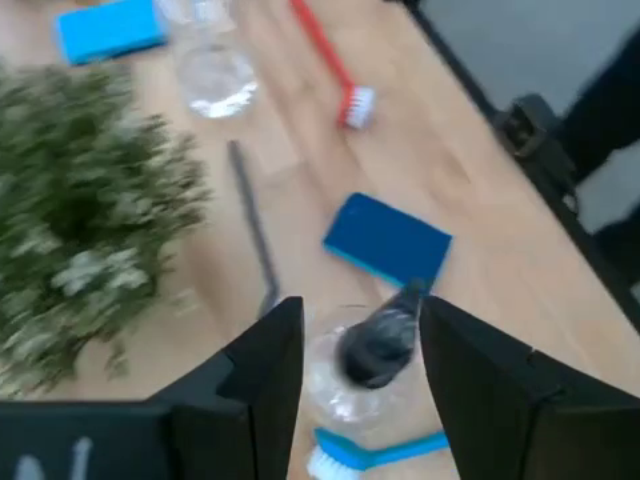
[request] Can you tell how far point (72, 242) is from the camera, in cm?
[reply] 20.2 centimetres.
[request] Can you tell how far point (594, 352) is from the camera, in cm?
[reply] 37.1 centimetres.
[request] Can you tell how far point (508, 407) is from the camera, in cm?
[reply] 6.5 centimetres.
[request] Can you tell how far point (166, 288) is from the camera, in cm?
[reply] 37.3 centimetres.
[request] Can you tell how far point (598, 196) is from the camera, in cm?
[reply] 120.9 centimetres.
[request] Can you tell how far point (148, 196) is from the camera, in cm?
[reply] 23.5 centimetres.
